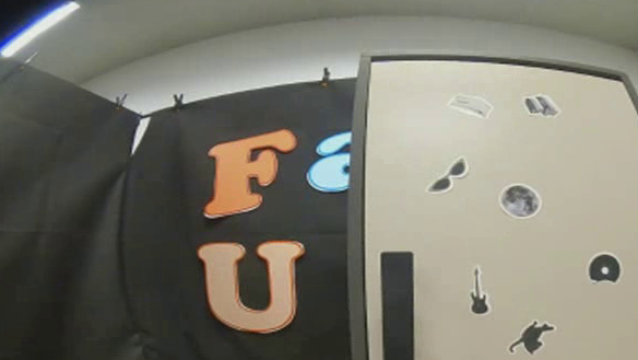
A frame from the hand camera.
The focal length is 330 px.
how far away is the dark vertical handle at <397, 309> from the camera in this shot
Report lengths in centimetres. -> about 29.2 cm
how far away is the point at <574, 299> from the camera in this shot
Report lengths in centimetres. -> about 23.7 cm
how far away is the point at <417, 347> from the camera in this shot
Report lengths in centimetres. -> about 27.9 cm
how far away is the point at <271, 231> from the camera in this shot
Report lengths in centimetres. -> about 88.3 cm
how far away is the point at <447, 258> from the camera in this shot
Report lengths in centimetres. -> about 29.5 cm
